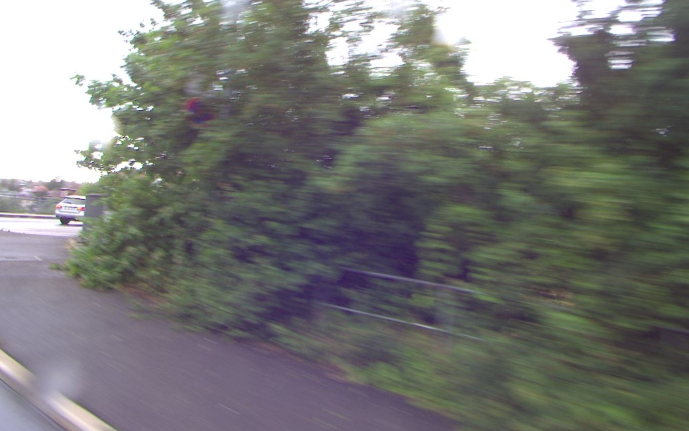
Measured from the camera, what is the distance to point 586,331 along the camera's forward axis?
382cm

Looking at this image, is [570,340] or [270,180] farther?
[270,180]

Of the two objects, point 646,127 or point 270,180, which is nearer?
point 646,127

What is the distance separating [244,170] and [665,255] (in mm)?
4381

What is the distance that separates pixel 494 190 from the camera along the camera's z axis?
5299 mm

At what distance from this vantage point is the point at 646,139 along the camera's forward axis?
468 cm

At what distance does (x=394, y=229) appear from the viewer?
5.44 metres

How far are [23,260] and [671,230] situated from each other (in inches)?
346

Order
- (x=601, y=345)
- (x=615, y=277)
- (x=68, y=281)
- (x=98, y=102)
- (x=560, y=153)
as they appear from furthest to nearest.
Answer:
(x=98, y=102) → (x=68, y=281) → (x=560, y=153) → (x=615, y=277) → (x=601, y=345)

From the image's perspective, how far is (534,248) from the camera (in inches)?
181

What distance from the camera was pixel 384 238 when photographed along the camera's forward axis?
5.59 meters

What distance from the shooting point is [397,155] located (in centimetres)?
566

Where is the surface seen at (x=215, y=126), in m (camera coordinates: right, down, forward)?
(-1.63, -1.07, 6.04)

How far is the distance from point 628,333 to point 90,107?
776cm

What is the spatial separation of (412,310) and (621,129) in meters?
2.74

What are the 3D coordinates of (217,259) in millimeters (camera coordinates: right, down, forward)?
(-1613, 532, 6104)

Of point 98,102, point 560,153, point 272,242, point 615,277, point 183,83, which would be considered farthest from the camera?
point 98,102

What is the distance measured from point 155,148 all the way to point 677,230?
8126mm

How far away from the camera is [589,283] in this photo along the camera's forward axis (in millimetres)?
4182

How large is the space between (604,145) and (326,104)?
125 inches

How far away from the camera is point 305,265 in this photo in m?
5.57

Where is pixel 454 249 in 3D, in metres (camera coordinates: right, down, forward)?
(1.19, 0.35, 5.27)

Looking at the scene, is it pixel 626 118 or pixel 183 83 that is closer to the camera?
pixel 626 118
